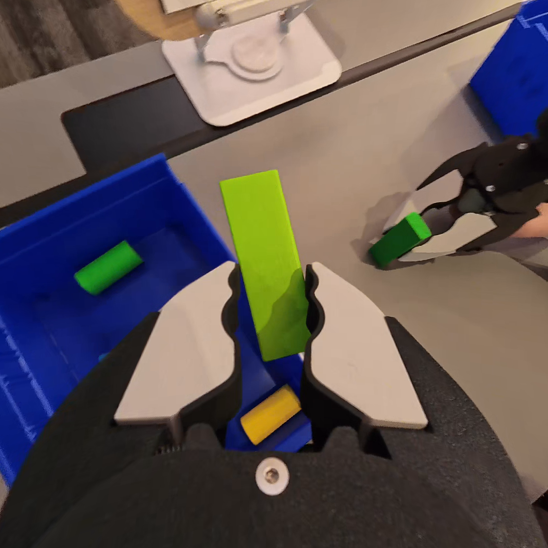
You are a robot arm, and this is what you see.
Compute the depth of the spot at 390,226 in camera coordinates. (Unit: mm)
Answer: 318 mm
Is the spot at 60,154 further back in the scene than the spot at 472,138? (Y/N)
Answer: N
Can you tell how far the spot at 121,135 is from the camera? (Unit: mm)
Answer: 368 mm
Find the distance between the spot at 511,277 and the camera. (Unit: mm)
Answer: 374 mm
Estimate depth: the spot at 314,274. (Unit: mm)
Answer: 117 mm
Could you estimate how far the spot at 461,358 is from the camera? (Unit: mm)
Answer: 340 mm
